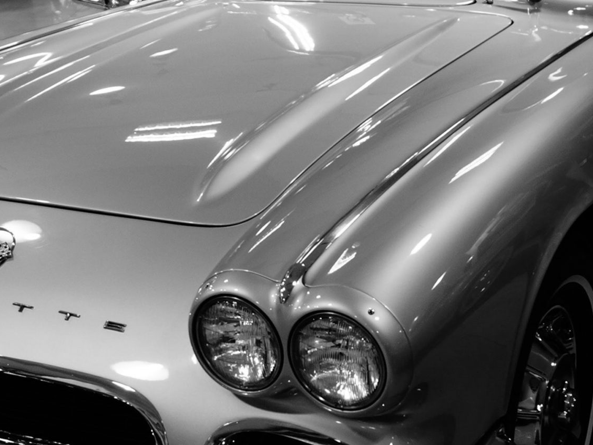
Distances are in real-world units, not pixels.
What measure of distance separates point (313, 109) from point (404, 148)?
274 millimetres

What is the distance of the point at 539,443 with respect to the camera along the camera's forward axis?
2004 millimetres

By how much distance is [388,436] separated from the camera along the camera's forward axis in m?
1.56

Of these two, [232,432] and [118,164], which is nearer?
[232,432]

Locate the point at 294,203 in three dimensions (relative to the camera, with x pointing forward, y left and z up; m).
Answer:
(1.77, 0.00, 0.03)

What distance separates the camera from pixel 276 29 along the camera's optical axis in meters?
2.62

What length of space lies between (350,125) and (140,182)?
39 centimetres

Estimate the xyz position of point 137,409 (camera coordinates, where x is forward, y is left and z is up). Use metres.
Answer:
(1.64, 0.23, -0.27)

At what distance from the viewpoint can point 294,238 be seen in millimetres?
1659

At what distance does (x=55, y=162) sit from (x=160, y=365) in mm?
566

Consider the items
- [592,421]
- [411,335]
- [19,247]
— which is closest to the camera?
[411,335]

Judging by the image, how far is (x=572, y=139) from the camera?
197cm

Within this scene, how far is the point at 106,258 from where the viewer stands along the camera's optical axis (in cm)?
178

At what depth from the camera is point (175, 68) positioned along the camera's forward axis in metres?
2.43

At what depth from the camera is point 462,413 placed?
164 centimetres

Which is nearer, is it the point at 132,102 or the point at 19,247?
the point at 19,247

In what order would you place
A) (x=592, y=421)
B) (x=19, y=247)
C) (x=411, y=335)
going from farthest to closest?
(x=592, y=421) > (x=19, y=247) > (x=411, y=335)

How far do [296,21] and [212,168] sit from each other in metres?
0.83

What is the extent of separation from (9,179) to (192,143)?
0.33 meters

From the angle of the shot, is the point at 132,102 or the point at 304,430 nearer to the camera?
the point at 304,430

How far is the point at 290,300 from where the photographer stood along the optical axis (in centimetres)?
154

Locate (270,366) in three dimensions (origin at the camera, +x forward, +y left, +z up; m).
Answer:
(1.56, 0.04, -0.20)

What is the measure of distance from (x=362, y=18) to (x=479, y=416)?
4.03ft
